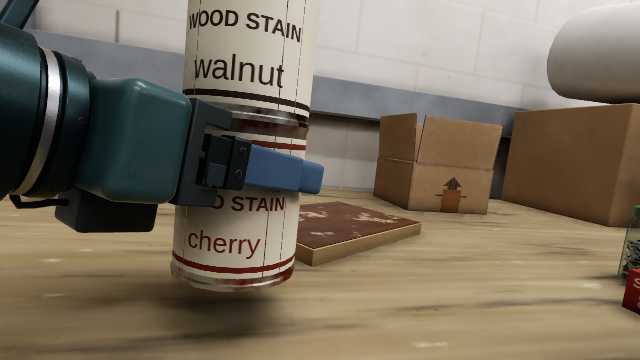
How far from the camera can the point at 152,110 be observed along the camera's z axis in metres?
0.13

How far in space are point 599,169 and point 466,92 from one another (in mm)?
466

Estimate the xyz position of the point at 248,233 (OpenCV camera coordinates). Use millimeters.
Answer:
(-44, 33, 203)

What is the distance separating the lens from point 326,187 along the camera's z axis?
1074 millimetres

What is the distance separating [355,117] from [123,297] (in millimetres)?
878

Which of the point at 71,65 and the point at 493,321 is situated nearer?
the point at 71,65

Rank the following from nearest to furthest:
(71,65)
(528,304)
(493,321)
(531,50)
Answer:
(71,65) → (493,321) → (528,304) → (531,50)

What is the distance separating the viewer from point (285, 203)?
0.709 feet

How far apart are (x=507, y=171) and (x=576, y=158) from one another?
22.9cm

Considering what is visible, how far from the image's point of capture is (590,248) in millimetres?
573

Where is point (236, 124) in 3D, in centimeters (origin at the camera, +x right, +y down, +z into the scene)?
(-4.9, -3.2, 19.4)

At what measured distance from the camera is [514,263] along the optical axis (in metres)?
0.44

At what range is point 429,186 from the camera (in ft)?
2.47

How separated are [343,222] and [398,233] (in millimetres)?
83

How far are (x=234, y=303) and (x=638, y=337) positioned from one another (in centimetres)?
33.4

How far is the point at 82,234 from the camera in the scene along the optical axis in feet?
1.25

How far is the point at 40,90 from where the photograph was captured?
0.391ft

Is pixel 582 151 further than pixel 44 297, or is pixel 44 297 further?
pixel 582 151

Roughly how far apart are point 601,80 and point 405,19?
58.3 cm

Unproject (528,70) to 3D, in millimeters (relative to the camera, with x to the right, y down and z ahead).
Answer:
(761, -399, 1214)

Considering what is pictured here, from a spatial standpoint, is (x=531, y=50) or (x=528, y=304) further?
(x=531, y=50)

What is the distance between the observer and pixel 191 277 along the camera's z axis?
0.21 m

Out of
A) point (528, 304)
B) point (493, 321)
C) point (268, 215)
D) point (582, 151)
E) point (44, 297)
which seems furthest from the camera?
point (582, 151)
